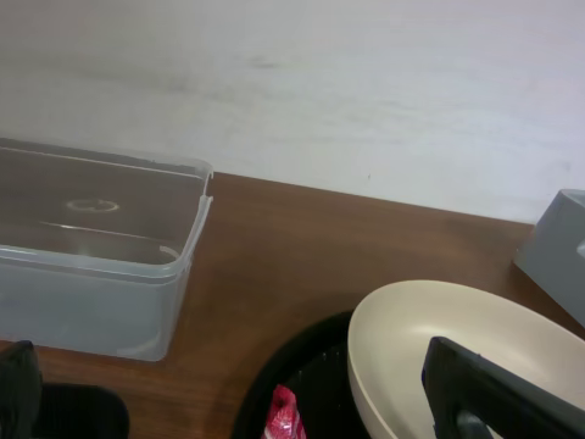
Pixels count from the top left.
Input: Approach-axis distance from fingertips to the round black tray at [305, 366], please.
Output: Roughly 6 in.
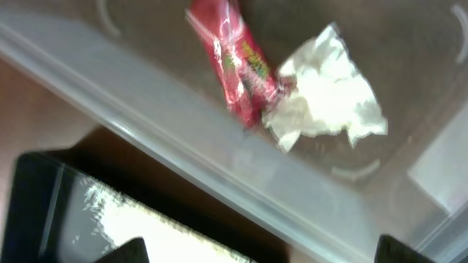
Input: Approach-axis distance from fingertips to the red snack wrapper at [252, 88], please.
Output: Roughly 5 in.
